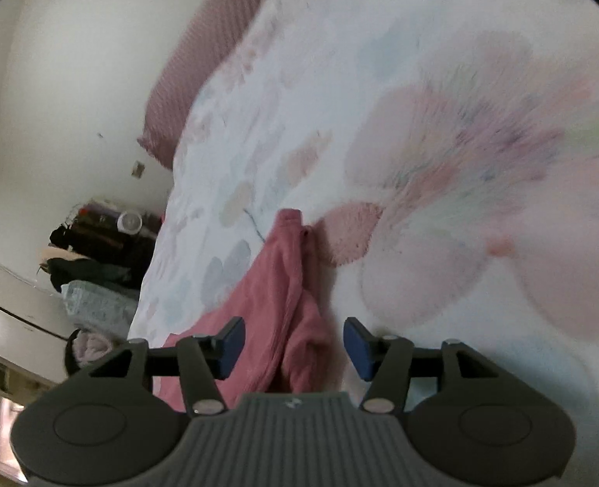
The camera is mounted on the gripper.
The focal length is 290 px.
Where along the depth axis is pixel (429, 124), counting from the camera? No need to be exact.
Around 18 centimetres

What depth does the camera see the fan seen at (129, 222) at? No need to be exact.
Around 240 centimetres

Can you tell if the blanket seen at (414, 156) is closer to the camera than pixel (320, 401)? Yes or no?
No

